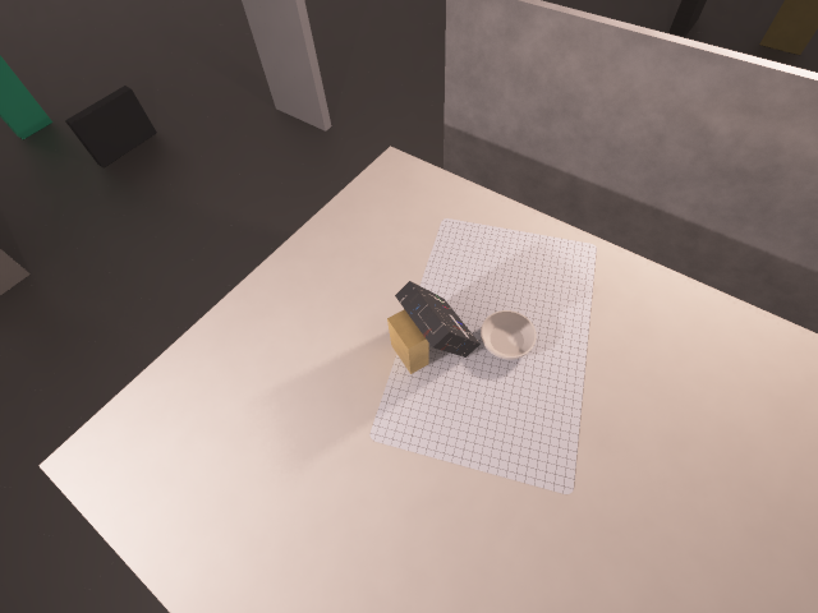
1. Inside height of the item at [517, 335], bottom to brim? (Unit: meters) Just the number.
0.019
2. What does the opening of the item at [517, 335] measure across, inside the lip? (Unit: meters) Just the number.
0.080
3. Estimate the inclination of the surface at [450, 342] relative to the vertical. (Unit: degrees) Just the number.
0
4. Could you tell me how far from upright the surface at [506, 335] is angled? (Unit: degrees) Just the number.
90
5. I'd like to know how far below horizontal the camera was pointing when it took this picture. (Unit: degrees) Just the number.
57
